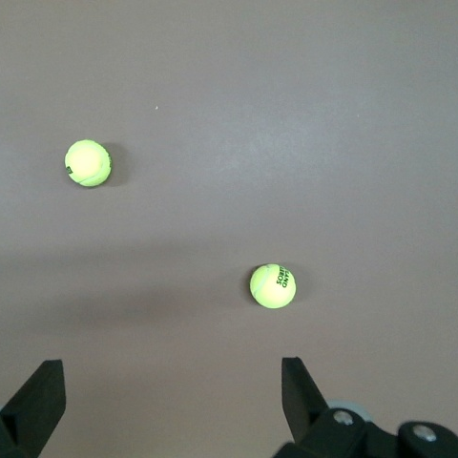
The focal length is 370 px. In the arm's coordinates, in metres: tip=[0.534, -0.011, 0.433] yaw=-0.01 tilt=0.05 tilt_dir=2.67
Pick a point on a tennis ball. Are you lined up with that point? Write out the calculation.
Tennis ball: at (273, 281)
Where the gripper would land: (199, 241)
Error right in the image ≈ 0.109 m
Error up in the image ≈ -0.054 m
Image right, in the arm's axes = (cos(yaw), sin(yaw)) = (cos(-0.01), sin(-0.01)) = (1.000, -0.010)
Image up, in the arm's axes = (-sin(yaw), cos(yaw)) = (0.010, 1.000)
Move = error right × image right + error up × image up = 0.109 × (1.000, -0.010) + (-0.054) × (0.010, 1.000) = (0.108, -0.055) m
Goal = tip + move = (0.534, -0.011) + (0.108, -0.055) = (0.642, -0.066) m
Length of the move = √(0.108² + (-0.055)²) = 0.121 m
Lined up (within 0.02 m)? 0.121 ≥ 0.02, so no
